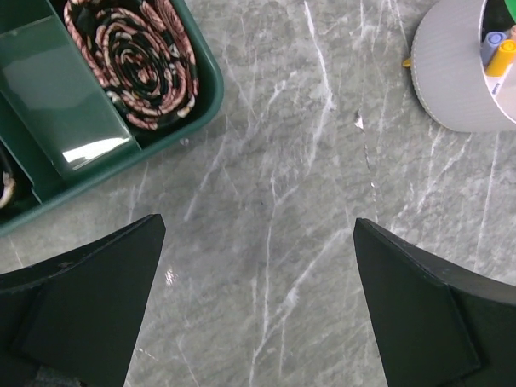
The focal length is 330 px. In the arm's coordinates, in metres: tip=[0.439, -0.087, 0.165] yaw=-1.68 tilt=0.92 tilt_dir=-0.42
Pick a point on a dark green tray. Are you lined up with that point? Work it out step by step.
Dark green tray: pixel (49, 187)
Spot straight below the gripper: (200, 200)
Error right in the picture ~ -0.102 m
Error up in the picture ~ 0.014 m
Picture right, in the arm's axes = (cos(yaw), sin(yaw)) = (cos(-1.68), sin(-1.68)) = (-0.109, -0.994)
Picture up, in the arm's axes = (-sin(yaw), cos(yaw)) = (0.994, -0.109)
Move = error right * picture right + error up * picture up = -0.102 * (-0.109, -0.994) + 0.014 * (0.994, -0.109) = (0.025, 0.100) m
New position = tip + move = (0.439, -0.087) + (0.025, 0.100) = (0.464, 0.013) m
Distance to move = sqrt(0.025**2 + 0.100**2) = 0.103 m
Lined up (within 0.02 m)? 0.103 >= 0.02, so no
